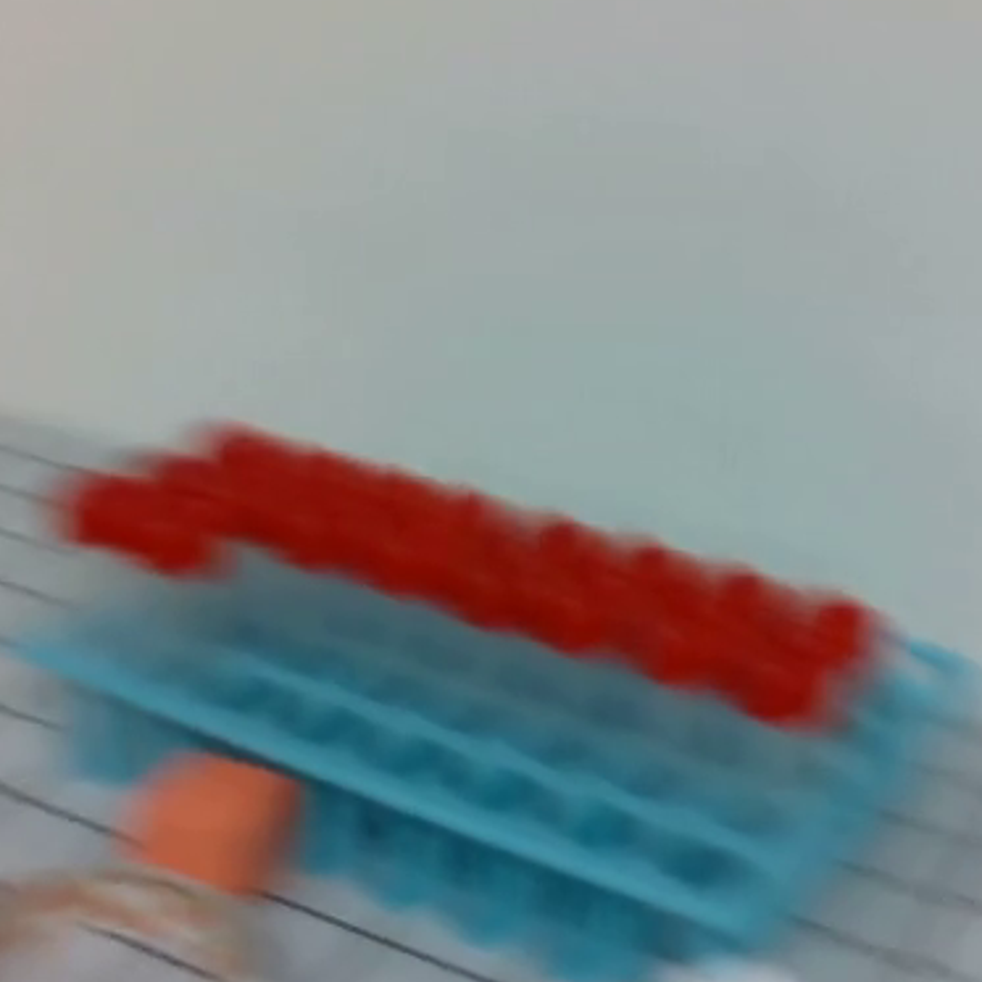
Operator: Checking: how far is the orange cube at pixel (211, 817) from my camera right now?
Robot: about 16.2 inches
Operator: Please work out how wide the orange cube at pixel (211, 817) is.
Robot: about 1.7 inches
